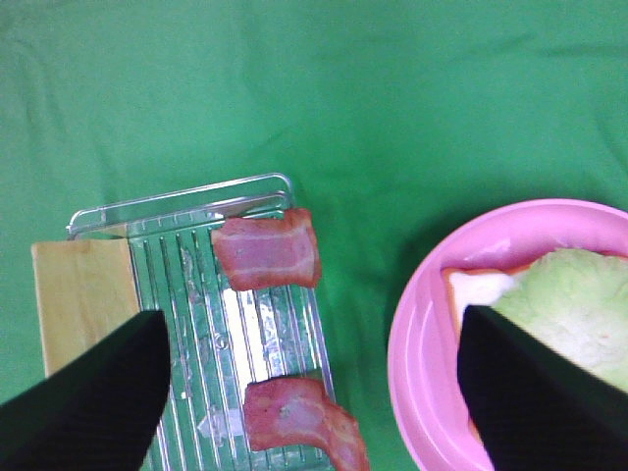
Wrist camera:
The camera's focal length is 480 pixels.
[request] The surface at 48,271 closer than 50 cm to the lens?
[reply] Yes.
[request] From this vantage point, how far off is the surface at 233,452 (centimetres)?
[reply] About 31.6 cm.
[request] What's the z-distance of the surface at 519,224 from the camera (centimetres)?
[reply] About 31.4 cm.
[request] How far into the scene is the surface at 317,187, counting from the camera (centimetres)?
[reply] About 33.1 cm.
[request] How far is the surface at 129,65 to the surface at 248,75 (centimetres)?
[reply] About 8.3 cm.
